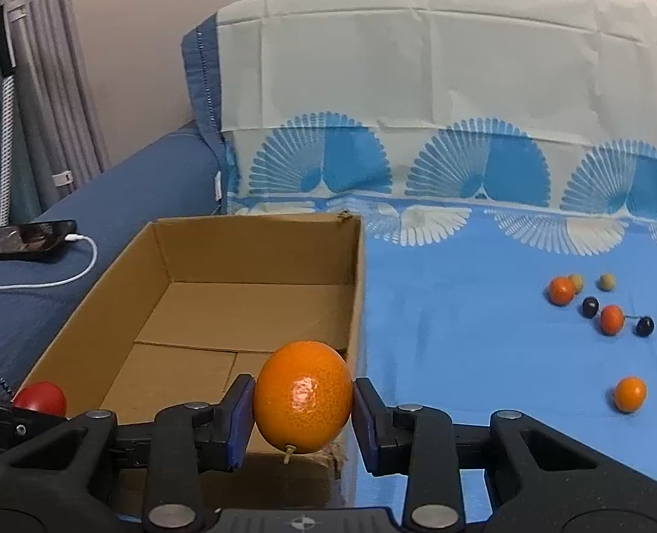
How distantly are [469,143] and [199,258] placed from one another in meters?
0.505

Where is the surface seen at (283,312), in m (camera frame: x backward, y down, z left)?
(-0.557, 0.057, 0.057)

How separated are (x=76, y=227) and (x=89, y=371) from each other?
0.628ft

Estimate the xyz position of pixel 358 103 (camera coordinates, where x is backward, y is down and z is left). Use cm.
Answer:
(-77.3, -29.6, -5.6)

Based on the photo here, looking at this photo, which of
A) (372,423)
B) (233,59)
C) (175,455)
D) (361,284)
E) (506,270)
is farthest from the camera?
(233,59)

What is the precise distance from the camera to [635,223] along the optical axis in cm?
70.5

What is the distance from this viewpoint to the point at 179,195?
0.705m

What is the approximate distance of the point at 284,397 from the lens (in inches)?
4.97

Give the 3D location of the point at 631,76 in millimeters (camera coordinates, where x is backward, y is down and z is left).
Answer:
(-637, -357, -569)

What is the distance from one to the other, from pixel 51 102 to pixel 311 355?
1127mm

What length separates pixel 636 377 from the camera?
1.283ft

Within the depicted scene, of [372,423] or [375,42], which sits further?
[375,42]

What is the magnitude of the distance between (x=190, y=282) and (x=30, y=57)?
654mm

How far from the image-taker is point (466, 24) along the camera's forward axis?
0.683 metres

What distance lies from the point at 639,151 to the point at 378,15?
550 millimetres

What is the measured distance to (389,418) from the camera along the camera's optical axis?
105 mm

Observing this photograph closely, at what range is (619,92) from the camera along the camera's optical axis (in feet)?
2.146

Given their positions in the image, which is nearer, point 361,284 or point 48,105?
point 361,284

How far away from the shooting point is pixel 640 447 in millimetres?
349

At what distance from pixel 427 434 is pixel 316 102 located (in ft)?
2.550

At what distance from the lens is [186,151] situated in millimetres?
789

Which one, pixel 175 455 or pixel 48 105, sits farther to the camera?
pixel 48 105

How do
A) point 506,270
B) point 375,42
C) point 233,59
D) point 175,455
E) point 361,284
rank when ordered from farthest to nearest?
point 233,59 → point 375,42 → point 506,270 → point 361,284 → point 175,455
